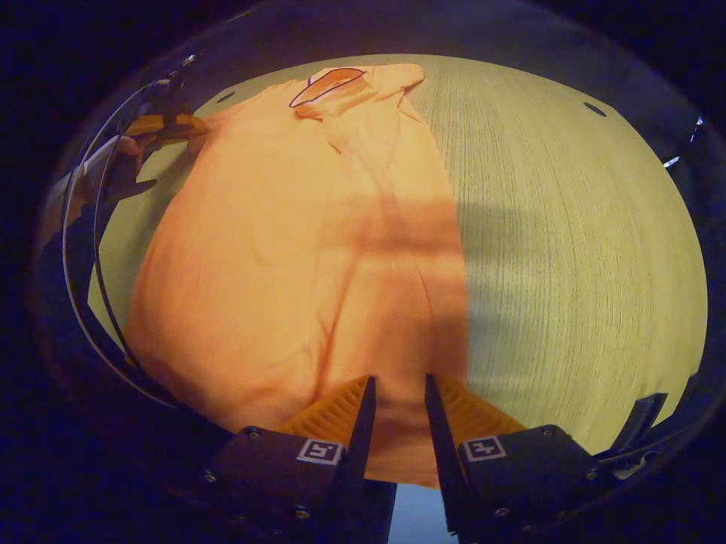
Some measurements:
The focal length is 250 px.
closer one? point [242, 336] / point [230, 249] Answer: point [242, 336]
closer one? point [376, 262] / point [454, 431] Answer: point [454, 431]
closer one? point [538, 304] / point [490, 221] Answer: point [538, 304]
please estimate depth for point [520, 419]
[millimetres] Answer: 107
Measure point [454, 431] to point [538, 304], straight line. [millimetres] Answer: 109
